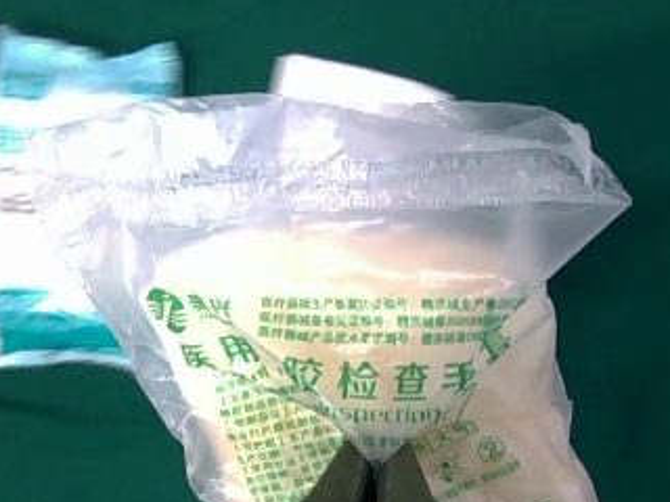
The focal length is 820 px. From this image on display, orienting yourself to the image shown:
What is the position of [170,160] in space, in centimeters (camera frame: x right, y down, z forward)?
(-2.9, -1.6, 15.1)

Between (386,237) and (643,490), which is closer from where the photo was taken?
(386,237)

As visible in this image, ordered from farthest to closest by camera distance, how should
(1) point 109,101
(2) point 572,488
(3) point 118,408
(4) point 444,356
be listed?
1. (3) point 118,408
2. (1) point 109,101
3. (2) point 572,488
4. (4) point 444,356

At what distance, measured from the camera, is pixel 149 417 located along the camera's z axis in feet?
0.953

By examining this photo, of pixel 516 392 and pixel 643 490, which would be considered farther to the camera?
pixel 643 490

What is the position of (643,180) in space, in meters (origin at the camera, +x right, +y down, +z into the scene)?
(0.102, -0.023, 0.268)

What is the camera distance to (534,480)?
0.155m

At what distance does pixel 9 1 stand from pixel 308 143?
0.570 ft

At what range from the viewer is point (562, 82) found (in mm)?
266

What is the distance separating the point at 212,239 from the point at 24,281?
0.143m

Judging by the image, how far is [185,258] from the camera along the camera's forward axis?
146mm

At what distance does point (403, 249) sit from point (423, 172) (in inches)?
0.55

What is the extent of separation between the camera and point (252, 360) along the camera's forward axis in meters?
0.143

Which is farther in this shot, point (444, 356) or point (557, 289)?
point (557, 289)

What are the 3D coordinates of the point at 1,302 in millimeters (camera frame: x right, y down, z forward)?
(-105, 17, 267)

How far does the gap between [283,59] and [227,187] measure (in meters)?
0.136

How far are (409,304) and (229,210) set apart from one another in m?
0.035

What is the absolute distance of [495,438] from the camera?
0.500 ft

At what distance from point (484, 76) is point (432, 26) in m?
0.023

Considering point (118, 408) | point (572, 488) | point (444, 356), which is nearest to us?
point (444, 356)

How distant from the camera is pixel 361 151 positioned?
145mm

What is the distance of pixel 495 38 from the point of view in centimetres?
26.7

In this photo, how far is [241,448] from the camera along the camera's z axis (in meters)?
0.150
